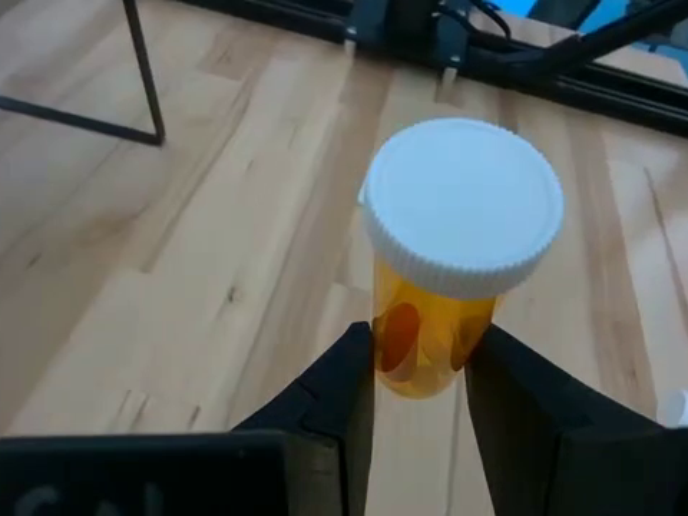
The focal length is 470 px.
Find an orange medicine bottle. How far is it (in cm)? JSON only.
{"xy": [420, 333], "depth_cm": 7.7}
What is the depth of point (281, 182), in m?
0.351
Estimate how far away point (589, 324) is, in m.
0.323
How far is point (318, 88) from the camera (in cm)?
43.1
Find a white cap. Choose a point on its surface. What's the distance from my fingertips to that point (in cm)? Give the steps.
Where the fingertips would meet: at (416, 343), depth ~ 11.0 cm
White cap: at (463, 199), depth ~ 5.9 cm
Forward = object depth - fingertip depth = 5.9 - 11.0 = -5.1 cm
Right of the fingertips ~ 0.1 cm
Down from the fingertips ~ -2.7 cm
Total distance = sqrt(forward**2 + right**2 + down**2) = sqrt((-5.1)**2 + 0.1**2 + (-2.7)**2) = 5.8 cm
